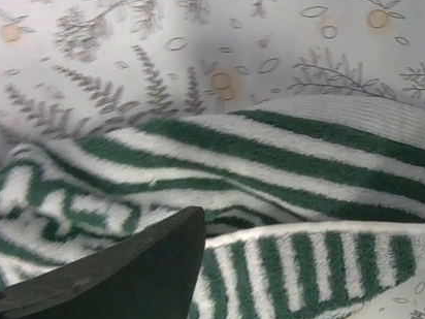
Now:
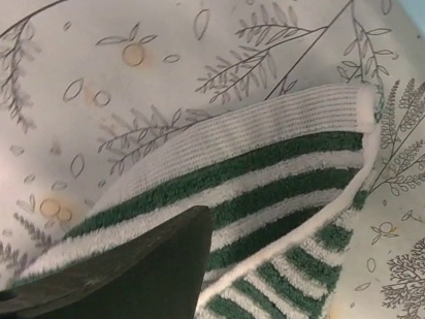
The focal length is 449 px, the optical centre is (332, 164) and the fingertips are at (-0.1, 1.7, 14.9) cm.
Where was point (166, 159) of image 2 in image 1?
[346, 108]
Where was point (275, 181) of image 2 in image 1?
[407, 178]
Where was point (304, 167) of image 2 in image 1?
out of view
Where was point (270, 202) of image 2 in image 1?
[392, 191]
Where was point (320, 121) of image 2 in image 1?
out of view
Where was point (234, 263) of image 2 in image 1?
[341, 218]
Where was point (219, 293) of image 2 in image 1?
[309, 233]
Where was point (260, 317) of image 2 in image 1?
[320, 272]
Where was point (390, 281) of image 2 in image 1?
[423, 310]
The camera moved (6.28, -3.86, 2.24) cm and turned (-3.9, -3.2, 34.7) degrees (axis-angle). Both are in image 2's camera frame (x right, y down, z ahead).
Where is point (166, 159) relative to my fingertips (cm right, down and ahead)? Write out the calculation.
Match in image 1: (346, 108)
Lens distortion: small
With the camera's turn undone = (346, 108) rotated by (3.9, 3.2, -34.7) degrees = (326, 73)
Parallax in x = 326 - 166 = 160 px
Pixels from centre = 326 - 332 = -6 px
Depth = (focal length * move right - pixels from centre * move ahead) / parallax = (449 * 6.28 - (-6) * 2.24) / 160 = (2819.72 - (-13.44)) / 160 = 2833.16 / 160 = 17.7 cm
Right of the camera = (x - centre x) * depth / focal length = (166 - 332) * 17.7 / 449 = -6.5 cm
Down from the camera = (y - centre y) * depth / focal length = (159 - 164) * 17.7 / 449 = -0.2 cm
From the fingertips = (right, down, depth) - fingertips = (-6.5, -0.2, 17.7) - (-0.1, 1.7, 14.9) = (-6.4, -1.9, 2.8) cm
Between the fingers? no
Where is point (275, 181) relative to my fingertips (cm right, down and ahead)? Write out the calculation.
Match in image 1: (407, 178)
Lens distortion: small
With the camera's turn undone = (407, 178) rotated by (3.9, 3.2, -34.7) degrees = (417, 96)
Parallax in x = 417 - 275 = 142 px
Pixels from centre = 417 - 332 = 85 px
Depth = (focal length * move right - pixels from centre * move ahead) / parallax = (449 * 6.28 - 85 * 2.24) / 142 = (2819.72 - 190.4) / 142 = 2629.32 / 142 = 18.5 cm
Right of the camera = (x - centre x) * depth / focal length = (275 - 332) * 18.5 / 449 = -2.3 cm
Down from the camera = (y - centre y) * depth / focal length = (181 - 164) * 18.5 / 449 = 0.7 cm
From the fingertips = (right, down, depth) - fingertips = (-2.3, 0.7, 18.5) - (-0.1, 1.7, 14.9) = (-2.2, -1.0, 3.6) cm
Between the fingers? no
